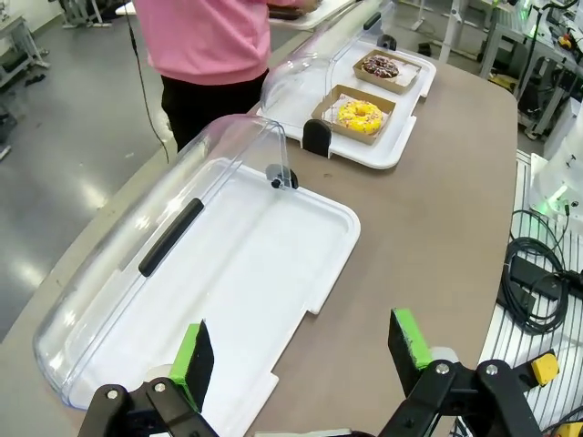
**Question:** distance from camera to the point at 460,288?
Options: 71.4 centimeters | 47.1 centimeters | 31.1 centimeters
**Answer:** 47.1 centimeters

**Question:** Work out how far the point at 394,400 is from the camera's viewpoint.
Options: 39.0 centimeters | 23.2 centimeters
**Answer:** 39.0 centimeters

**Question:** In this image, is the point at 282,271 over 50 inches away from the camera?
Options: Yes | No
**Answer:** No

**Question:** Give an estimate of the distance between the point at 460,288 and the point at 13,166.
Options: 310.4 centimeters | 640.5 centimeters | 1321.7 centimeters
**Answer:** 310.4 centimeters

